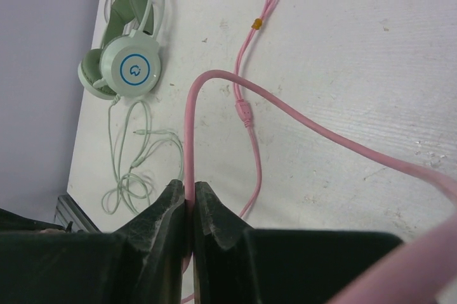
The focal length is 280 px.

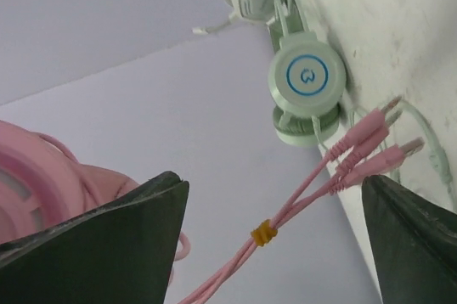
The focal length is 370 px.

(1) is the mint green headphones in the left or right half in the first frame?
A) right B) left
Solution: B
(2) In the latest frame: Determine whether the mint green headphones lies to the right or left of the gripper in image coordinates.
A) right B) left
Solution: A
